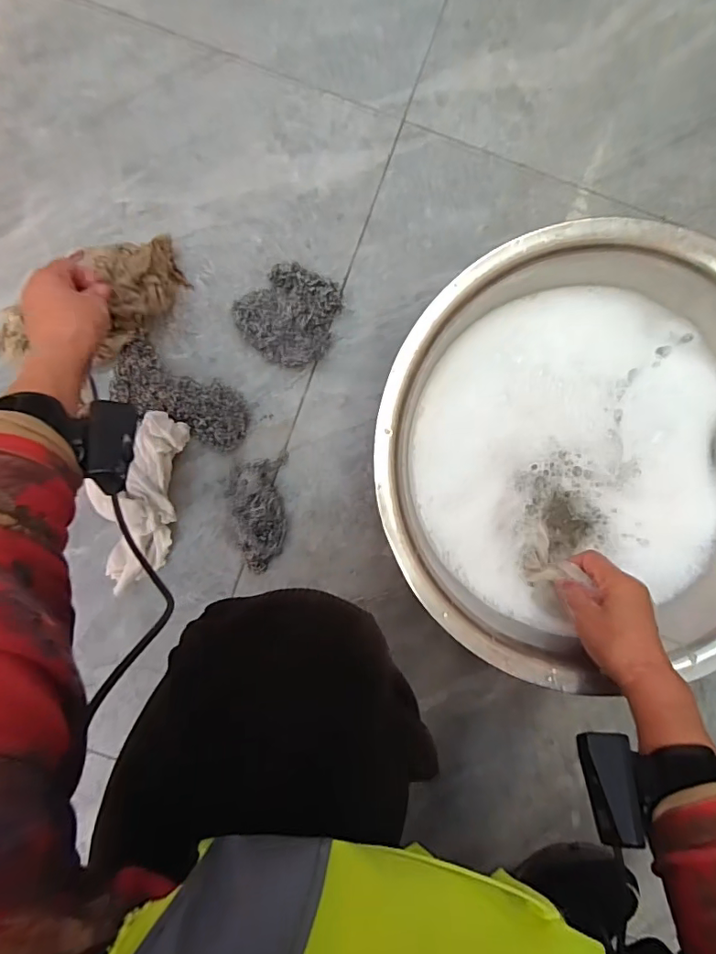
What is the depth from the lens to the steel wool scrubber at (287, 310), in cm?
58.0
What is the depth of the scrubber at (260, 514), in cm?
58.2
